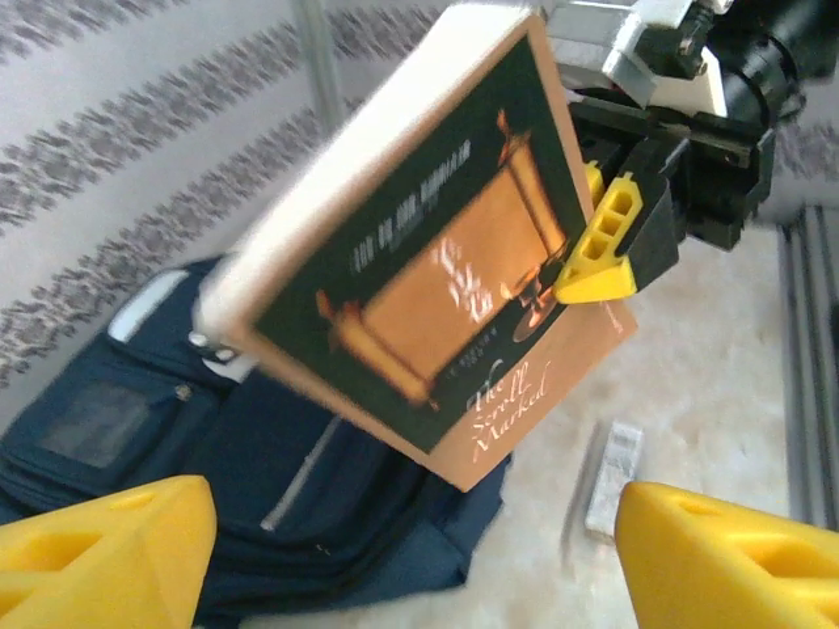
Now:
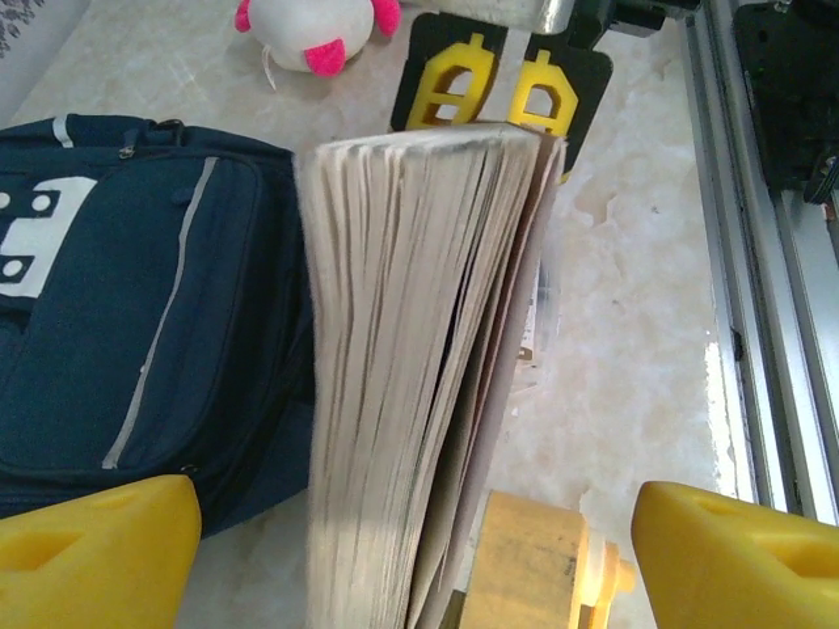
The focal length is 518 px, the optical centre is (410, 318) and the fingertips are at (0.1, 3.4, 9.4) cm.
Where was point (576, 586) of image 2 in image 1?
out of view
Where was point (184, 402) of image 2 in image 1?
[334, 498]
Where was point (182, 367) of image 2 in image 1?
[338, 470]
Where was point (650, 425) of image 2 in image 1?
out of view
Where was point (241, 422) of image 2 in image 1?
[371, 528]
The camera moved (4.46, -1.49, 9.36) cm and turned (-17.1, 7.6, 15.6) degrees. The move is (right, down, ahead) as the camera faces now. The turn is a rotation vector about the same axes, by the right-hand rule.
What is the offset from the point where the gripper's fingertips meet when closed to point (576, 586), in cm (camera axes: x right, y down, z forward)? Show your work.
In image 1: out of view, so can't triangulate
Depth by eye ~ 22.7 cm
Right of the camera ~ 7.3 cm
Down from the camera ~ 11.9 cm
From the fingertips = (right, down, depth) - fingertips = (7.3, 11.9, 22.7) - (0.1, 3.4, 9.4) = (7.2, 8.5, 13.3) cm
Between the fingers? no
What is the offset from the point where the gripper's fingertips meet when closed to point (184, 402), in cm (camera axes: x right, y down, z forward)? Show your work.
In image 1: (334, 498)
Lens distortion: small
With the camera's turn undone = (334, 498) rotated by (17.1, -7.6, -15.6) degrees = (299, 362)
Disparity in x = 299 - 184 = 115 px
Pixels from centre = 299 - 410 = -111 px
Depth = (focal length * move right - pixels from centre * move ahead) / disparity = (518 * 4.46 - (-111) * 9.36) / 115 = (2310.28 - (-1038.96)) / 115 = 3349.24 / 115 = 29.1 cm
Right of the camera = (x - centre x) * depth / focal length = (184 - 410) * 29.1 / 518 = -12.7 cm
Down from the camera = (y - centre y) * depth / focal length = (402 - 318) * 29.1 / 518 = 4.7 cm
From the fingertips = (right, down, depth) - fingertips = (-12.7, 4.7, 29.1) - (0.1, 3.4, 9.4) = (-12.8, 1.3, 19.7) cm
Between the fingers? no
